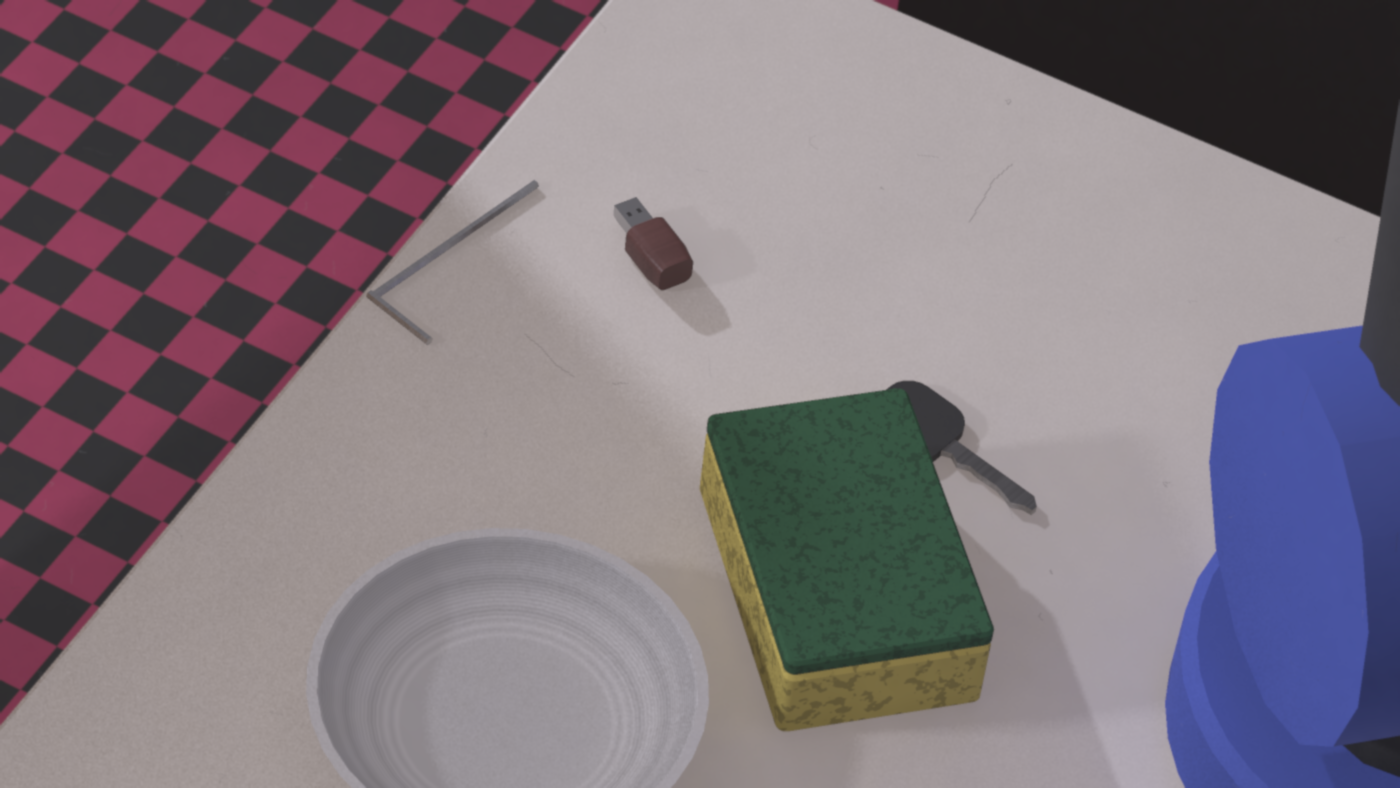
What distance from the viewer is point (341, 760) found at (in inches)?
44.74

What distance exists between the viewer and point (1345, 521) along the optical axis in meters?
1.060

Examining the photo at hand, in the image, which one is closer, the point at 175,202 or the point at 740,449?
the point at 740,449

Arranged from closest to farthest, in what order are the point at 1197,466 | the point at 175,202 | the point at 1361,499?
the point at 1361,499 < the point at 1197,466 < the point at 175,202

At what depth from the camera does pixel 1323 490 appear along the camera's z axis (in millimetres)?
1071

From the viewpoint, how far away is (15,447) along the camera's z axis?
210.0 centimetres

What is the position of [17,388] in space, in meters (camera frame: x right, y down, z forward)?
(-0.346, -0.003, 2.125)

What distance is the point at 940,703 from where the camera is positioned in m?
1.186

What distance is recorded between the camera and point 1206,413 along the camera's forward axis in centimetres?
127.1

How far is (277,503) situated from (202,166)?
1037mm

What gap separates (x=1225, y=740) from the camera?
1.147 metres

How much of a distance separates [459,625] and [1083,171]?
276 millimetres

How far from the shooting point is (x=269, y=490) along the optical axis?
4.015ft

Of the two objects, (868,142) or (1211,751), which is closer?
(1211,751)

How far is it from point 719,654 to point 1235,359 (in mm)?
178

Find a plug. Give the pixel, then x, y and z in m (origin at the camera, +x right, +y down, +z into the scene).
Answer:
[653, 245], at (-0.014, -0.045, 1.283)

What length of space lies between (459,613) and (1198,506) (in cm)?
22.5

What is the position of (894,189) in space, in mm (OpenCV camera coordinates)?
(61, -65, 1323)
